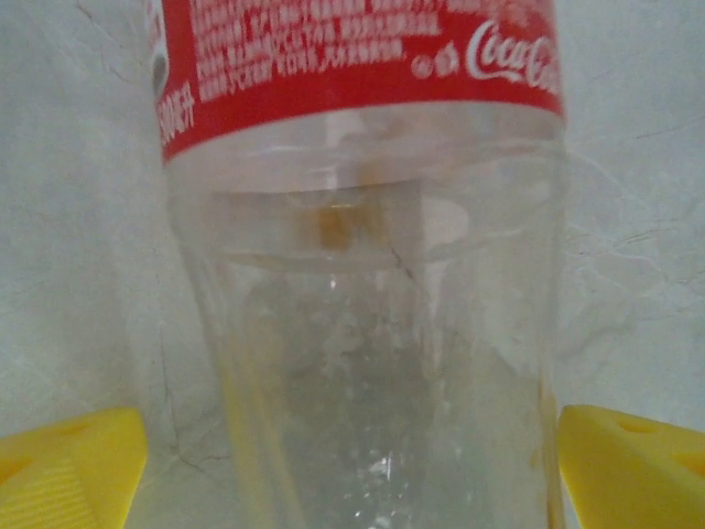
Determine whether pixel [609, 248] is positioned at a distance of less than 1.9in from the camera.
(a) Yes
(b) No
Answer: b
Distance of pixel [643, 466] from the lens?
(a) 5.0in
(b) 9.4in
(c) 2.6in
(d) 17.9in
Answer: c
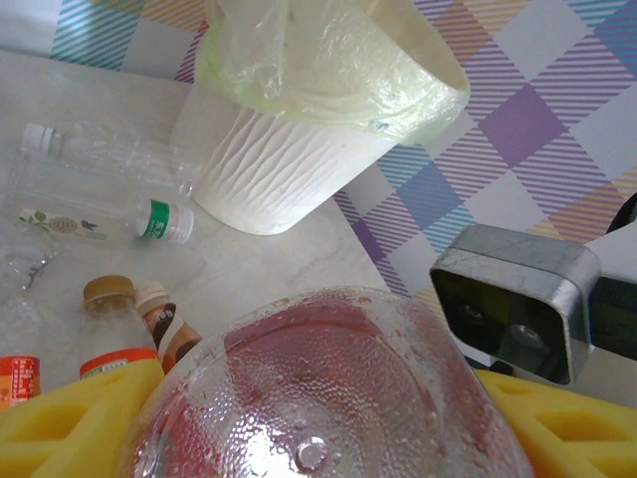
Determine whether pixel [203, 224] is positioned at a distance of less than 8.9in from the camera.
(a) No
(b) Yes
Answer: a
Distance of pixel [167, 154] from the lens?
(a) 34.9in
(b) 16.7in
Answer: b
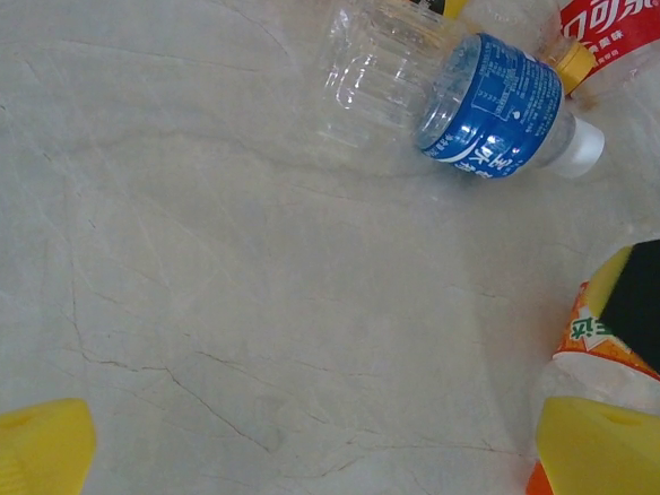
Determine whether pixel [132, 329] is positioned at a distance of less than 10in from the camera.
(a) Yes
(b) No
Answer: a
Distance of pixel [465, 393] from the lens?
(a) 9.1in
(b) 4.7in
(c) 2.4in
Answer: a
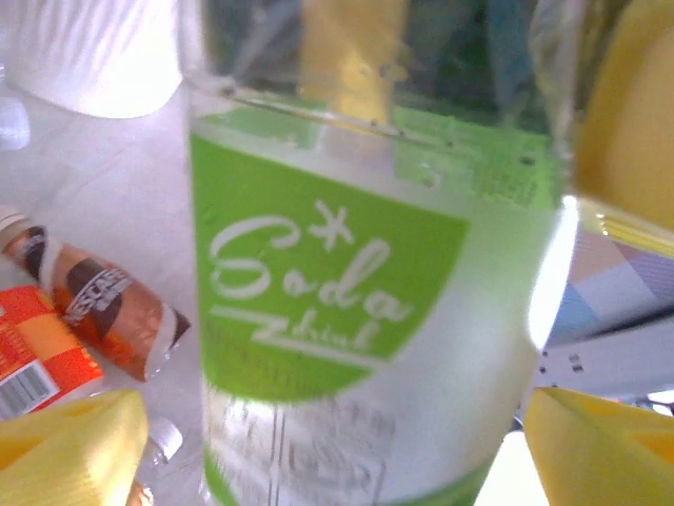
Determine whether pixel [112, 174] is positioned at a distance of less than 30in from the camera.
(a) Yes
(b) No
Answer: a
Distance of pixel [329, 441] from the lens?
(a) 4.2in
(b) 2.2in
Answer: b
